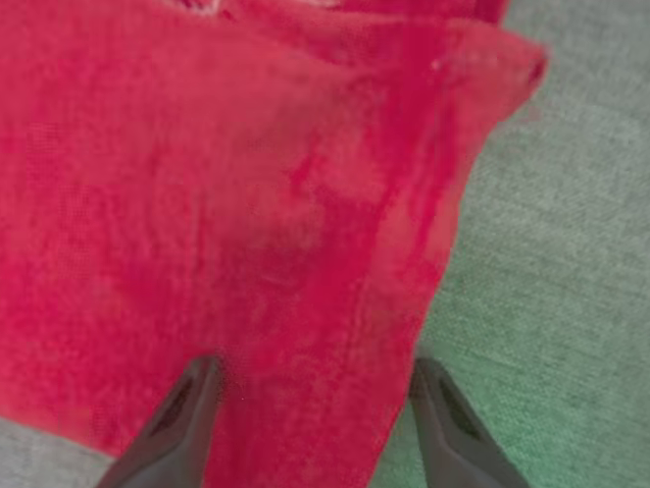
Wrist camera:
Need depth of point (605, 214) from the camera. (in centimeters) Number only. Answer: 9.9
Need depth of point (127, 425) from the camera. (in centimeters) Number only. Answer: 9.7
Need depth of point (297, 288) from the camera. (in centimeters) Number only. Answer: 9.6
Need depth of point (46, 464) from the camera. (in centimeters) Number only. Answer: 9.8
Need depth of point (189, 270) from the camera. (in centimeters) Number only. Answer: 9.7
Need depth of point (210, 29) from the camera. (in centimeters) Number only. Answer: 9.9
